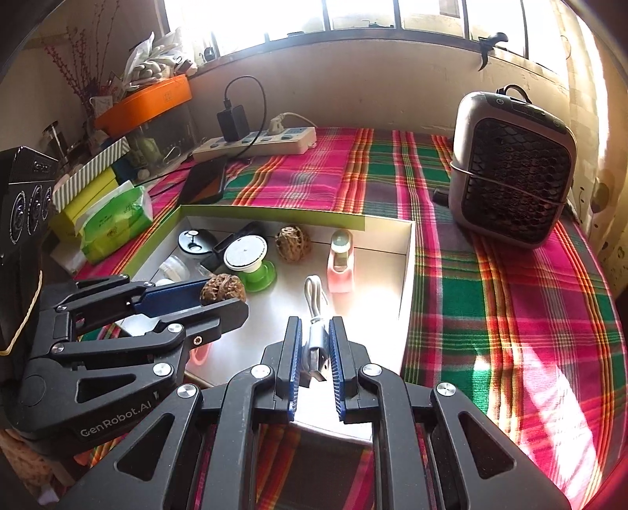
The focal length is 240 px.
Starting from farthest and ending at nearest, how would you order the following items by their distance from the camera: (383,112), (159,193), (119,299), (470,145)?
(383,112) → (159,193) → (470,145) → (119,299)

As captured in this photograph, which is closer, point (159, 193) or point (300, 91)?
point (159, 193)

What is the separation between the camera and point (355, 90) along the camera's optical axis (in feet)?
1.28

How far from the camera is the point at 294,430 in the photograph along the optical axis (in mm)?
116

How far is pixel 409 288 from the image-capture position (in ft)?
0.42

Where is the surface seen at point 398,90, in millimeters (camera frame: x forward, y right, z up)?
(362, 168, 339)

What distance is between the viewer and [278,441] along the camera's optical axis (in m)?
0.11

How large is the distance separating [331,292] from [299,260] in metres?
0.04

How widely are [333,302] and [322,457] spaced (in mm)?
105

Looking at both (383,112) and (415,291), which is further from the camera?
(383,112)

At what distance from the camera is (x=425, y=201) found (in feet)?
0.77

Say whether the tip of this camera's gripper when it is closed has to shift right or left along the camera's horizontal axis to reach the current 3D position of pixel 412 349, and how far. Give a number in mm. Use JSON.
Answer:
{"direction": "right", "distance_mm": 63}

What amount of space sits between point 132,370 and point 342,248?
149mm

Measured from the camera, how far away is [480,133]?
0.426 ft

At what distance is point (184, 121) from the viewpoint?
1.574 ft

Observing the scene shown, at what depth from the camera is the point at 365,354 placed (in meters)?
0.09

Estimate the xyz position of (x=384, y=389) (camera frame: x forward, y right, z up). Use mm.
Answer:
(66, 22, -39)

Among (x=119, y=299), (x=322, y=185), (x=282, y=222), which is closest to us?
(x=119, y=299)

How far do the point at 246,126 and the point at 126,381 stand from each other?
46.6 centimetres

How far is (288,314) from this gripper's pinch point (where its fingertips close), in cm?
4.4

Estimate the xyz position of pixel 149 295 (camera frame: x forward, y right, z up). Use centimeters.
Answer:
(11.3, -9.2, -1.8)

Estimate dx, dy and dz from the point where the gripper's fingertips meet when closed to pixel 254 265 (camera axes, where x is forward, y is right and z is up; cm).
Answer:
(3.6, -4.2, 3.5)

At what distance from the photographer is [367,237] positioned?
188mm

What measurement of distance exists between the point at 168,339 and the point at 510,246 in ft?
0.91

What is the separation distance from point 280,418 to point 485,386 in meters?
0.13

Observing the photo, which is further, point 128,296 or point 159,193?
point 159,193

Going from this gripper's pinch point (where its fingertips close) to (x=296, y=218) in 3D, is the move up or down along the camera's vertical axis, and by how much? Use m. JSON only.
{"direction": "up", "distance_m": 0.074}
